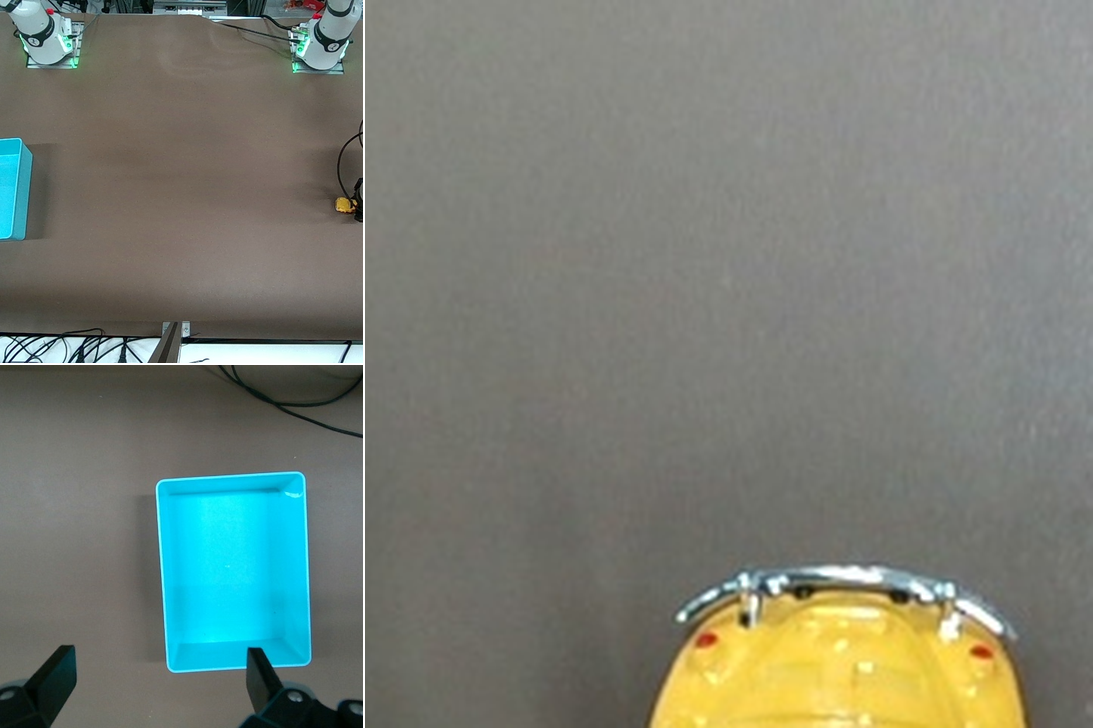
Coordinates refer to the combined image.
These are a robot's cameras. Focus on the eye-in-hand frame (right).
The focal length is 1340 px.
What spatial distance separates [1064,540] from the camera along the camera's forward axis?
16.3cm

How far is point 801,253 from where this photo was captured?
17.5 centimetres

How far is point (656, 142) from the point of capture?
0.181m

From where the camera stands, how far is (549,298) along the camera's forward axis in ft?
0.593

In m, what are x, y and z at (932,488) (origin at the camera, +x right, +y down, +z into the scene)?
(0.026, 0.016, 0.167)

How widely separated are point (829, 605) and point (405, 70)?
96mm

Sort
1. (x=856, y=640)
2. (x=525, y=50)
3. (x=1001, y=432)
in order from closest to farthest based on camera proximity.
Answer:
1. (x=856, y=640)
2. (x=1001, y=432)
3. (x=525, y=50)

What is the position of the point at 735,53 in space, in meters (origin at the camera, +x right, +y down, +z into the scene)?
(0.001, -0.040, 0.181)

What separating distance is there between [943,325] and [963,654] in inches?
1.83

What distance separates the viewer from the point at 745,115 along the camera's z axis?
17.9 cm

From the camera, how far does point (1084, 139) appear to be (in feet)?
0.556

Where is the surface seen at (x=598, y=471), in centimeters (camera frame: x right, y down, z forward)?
(-1.7, 1.4, 17.6)

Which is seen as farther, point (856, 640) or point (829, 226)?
point (829, 226)

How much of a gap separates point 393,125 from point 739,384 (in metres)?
0.058

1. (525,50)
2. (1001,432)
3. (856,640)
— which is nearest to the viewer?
(856,640)

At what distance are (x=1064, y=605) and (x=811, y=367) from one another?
44 millimetres

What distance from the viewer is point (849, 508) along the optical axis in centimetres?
16.8

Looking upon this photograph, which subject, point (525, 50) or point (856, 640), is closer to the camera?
point (856, 640)

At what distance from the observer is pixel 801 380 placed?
0.565ft

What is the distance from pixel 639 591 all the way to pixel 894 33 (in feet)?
0.258

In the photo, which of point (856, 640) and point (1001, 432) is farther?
point (1001, 432)

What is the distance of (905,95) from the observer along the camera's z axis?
0.575 feet

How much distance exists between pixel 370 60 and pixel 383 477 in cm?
5.6
